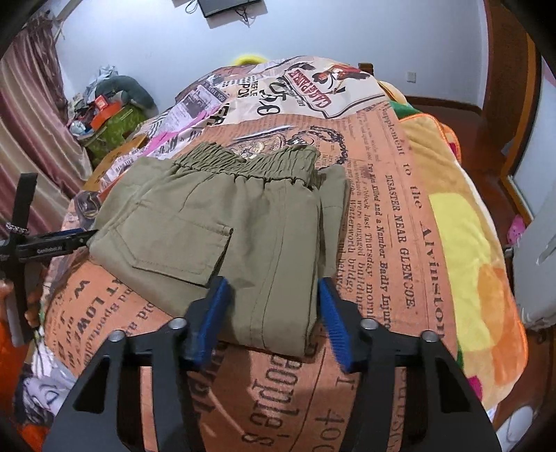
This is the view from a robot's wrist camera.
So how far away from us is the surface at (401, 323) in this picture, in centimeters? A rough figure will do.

It's 13 cm away.

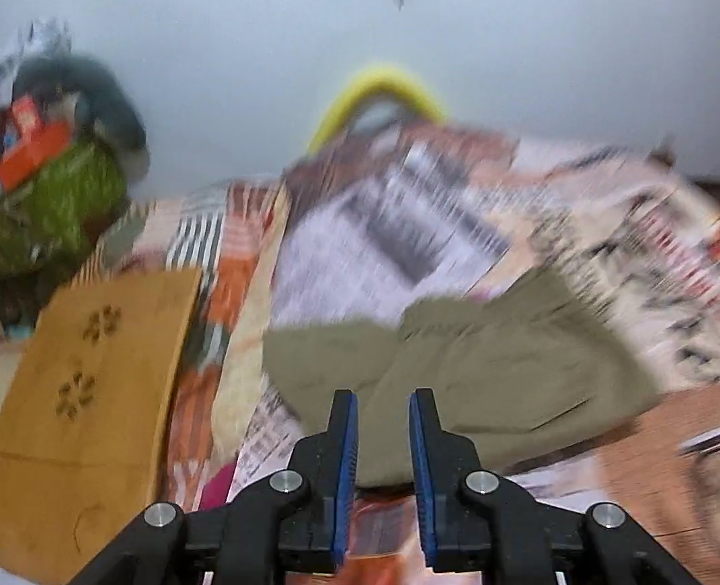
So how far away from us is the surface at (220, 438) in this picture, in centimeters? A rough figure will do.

It's 38 cm away.

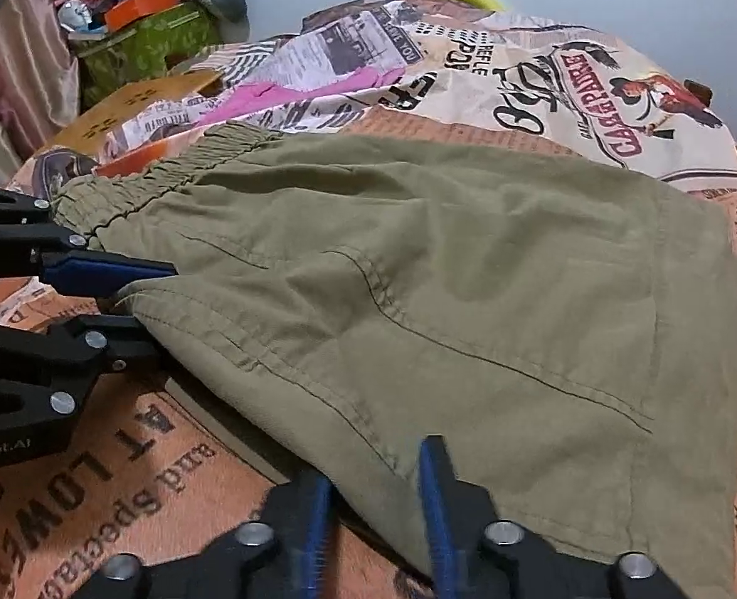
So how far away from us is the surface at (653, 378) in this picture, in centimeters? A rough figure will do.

It's 16 cm away.

